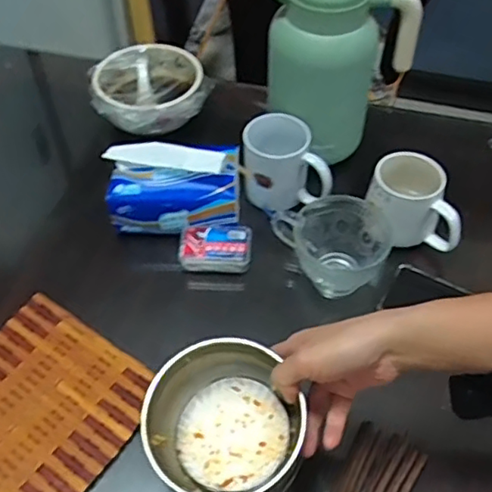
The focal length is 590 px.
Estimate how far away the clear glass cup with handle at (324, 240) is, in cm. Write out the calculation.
Opposite edges: (313, 200), (372, 280)
Real size ≈ 11.5 cm
Size in the image = sqrt((372 - 313)^2 + (280 - 200)^2) = 99 px
Distance from the camera = focal length * real size / size in the image = 590 * 11.5 / 99 = 68.5 cm
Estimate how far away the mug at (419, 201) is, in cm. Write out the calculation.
Opposite edges: (410, 151), (410, 247)
Real size ≈ 11.9 cm
Size in the image = 247 - 151 = 96 px
Distance from the camera = focal length * real size / size in the image = 590 * 11.9 / 96 = 73.1 cm
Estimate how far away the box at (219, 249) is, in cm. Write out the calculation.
Opposite edges: (178, 250), (251, 250)
Real size ≈ 8.9 cm
Size in the image = 251 - 178 = 73 px
Distance from the camera = focal length * real size / size in the image = 590 * 8.9 / 73 = 71.9 cm
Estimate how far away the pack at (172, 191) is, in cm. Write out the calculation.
Opposite edges: (105, 192), (239, 189)
Real size ≈ 16.7 cm
Size in the image = sqrt((239 - 105)^2 + (192 - 189)^2) = 134 px
Distance from the camera = focal length * real size / size in the image = 590 * 16.7 / 134 = 73.5 cm
